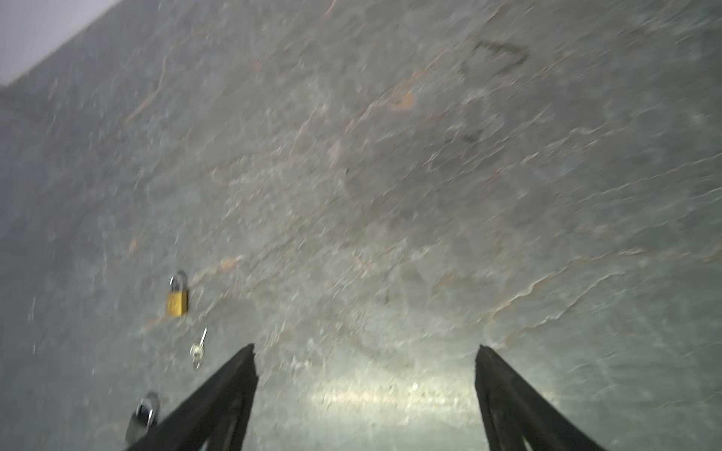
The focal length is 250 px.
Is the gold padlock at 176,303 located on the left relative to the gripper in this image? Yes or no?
yes
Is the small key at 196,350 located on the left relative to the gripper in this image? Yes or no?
yes
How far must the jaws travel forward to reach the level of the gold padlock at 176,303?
around 15.6 centimeters
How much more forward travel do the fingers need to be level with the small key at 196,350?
around 13.0 centimeters
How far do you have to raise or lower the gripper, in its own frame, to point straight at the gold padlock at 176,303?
down 12.3 centimeters
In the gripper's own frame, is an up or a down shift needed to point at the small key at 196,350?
down
